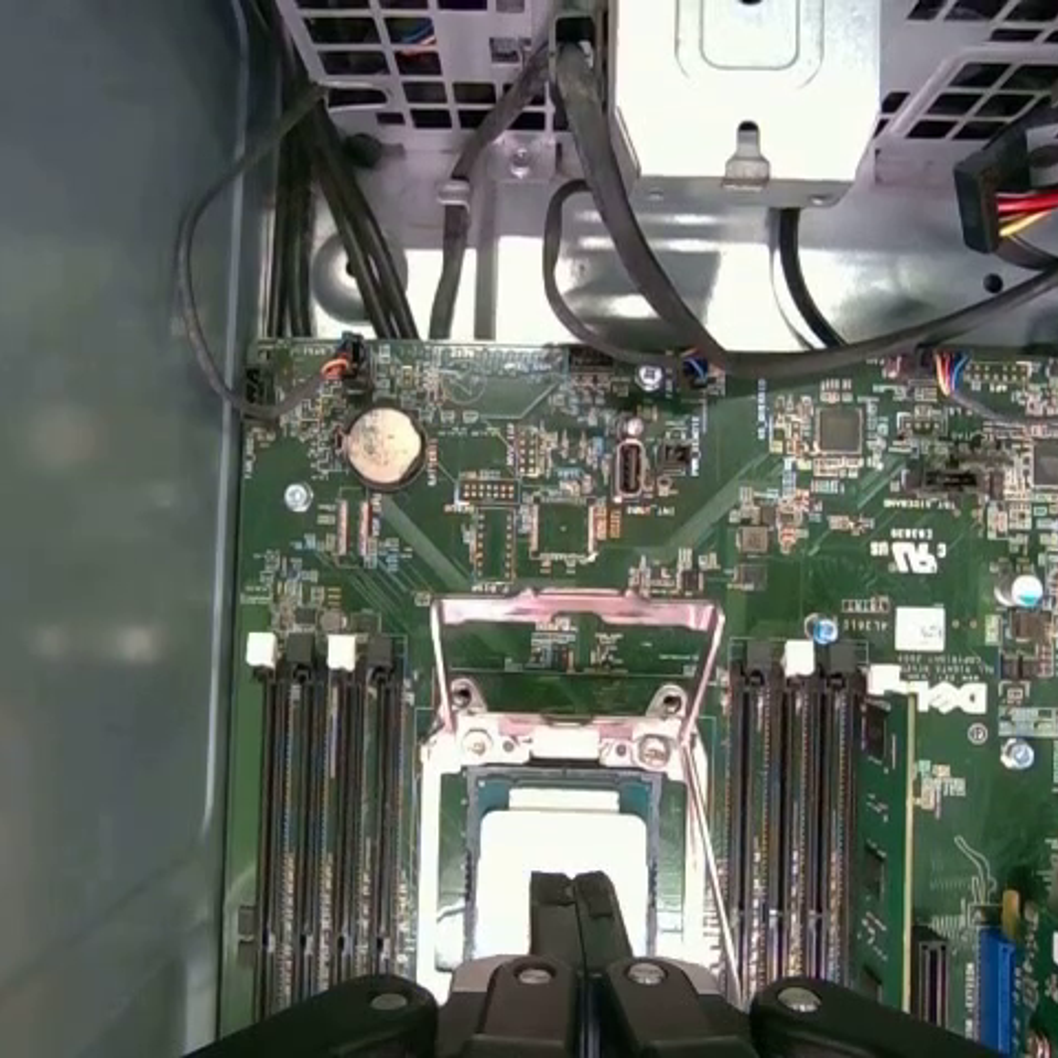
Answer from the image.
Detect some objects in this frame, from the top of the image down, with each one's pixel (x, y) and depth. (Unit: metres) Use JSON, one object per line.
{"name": "black cable", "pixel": [303, 104], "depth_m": 0.228}
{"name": "black cable", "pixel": [512, 104], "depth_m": 0.226}
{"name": "black cable", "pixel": [554, 219], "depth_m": 0.198}
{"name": "black cable", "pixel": [796, 287], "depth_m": 0.243}
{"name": "black RAM slot", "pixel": [750, 677], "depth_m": 0.224}
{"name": "black RAM slot", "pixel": [845, 695], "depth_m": 0.228}
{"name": "black RAM slot", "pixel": [276, 695], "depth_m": 0.231}
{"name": "black RAM slot", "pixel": [799, 706], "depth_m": 0.229}
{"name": "black RAM slot", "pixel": [386, 715], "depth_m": 0.232}
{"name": "black RAM slot", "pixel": [309, 728], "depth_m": 0.232}
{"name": "black RAM slot", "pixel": [818, 779], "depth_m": 0.229}
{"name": "black RAM slot", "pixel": [349, 790], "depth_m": 0.233}
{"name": "black RAM slot", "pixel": [774, 849], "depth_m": 0.229}
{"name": "blue connector slot", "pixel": [997, 957], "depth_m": 0.221}

